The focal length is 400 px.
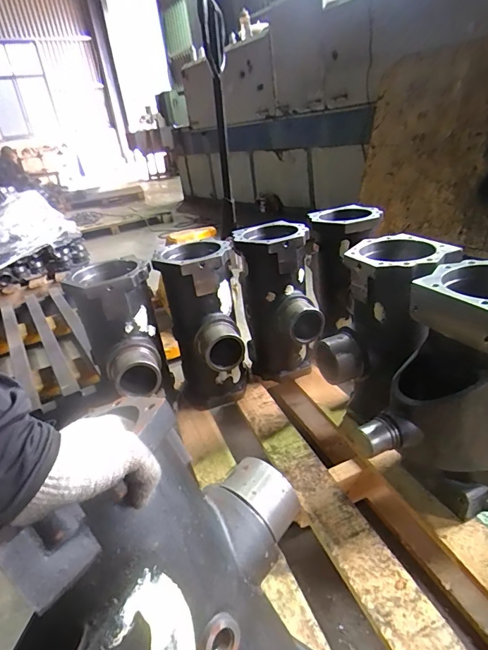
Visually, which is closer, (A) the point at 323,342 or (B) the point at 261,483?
(B) the point at 261,483

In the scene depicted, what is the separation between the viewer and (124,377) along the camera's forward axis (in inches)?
33.90

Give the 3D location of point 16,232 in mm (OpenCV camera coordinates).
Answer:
(-1329, -542, 2327)

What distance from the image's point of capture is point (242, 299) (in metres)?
1.162

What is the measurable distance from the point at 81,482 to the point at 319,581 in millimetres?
665

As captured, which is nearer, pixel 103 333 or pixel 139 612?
pixel 139 612

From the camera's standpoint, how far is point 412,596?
0.606 m

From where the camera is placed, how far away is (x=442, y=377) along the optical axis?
0.620m

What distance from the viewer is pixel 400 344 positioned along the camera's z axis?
772 mm

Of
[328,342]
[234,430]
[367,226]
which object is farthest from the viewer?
[234,430]

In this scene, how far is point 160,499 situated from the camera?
35.3cm

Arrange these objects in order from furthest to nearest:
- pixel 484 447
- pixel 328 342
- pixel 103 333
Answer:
pixel 103 333 → pixel 328 342 → pixel 484 447

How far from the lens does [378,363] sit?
31.18 inches

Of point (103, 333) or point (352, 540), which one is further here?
point (103, 333)

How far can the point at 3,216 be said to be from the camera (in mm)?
2323

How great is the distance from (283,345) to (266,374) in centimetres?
11.2

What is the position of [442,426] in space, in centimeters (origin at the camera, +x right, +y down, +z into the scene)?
(30.4, 15.5, 61.0)

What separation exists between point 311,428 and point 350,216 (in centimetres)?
59.6

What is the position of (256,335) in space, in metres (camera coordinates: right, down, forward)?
(0.036, 0.030, 1.169)

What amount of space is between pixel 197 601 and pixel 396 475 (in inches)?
22.85

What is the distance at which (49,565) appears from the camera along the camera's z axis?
0.293m

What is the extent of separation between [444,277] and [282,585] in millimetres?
564

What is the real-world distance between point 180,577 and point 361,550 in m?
0.446
